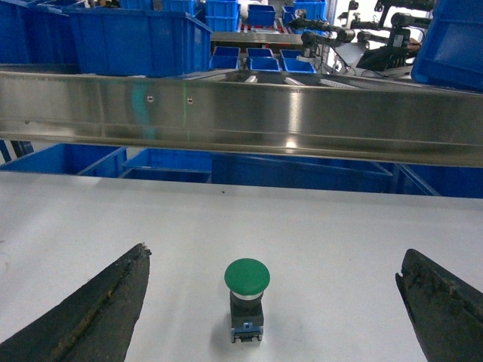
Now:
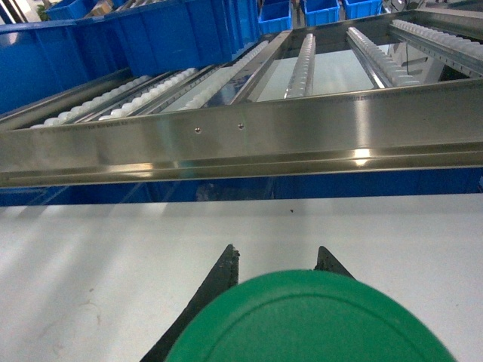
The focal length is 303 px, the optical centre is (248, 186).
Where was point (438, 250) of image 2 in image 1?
[340, 226]
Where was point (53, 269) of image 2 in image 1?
out of view
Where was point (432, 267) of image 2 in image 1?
[334, 236]
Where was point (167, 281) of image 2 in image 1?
[92, 237]
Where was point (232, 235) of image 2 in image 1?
[164, 205]
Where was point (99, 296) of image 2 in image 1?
[10, 247]
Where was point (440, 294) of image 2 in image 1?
[339, 253]
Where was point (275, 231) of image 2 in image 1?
[207, 205]
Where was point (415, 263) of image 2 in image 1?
[322, 233]
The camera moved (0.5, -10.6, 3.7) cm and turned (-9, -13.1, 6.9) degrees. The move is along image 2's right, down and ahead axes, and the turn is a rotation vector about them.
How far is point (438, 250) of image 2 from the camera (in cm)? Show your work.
In image 1: (340, 226)
Lens distortion: small
Without the rotation = (340, 226) rotated by (9, 13.1, -6.9) degrees = (424, 163)
Shift in y = 163 - 250 = -87 px
Pixels from centre = 163 - 186 = -23 px
Depth = (focal length × move down - pixels from centre × move ahead) / shift = (303 × (-10.6) - (-23) × 3.7) / (-87) = (-3211.8 - (-85.1)) / (-87) = -3126.7 / (-87) = 35.9 cm
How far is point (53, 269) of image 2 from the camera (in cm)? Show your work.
In image 1: out of view, so can't triangulate
Depth ≈ 45.7 cm
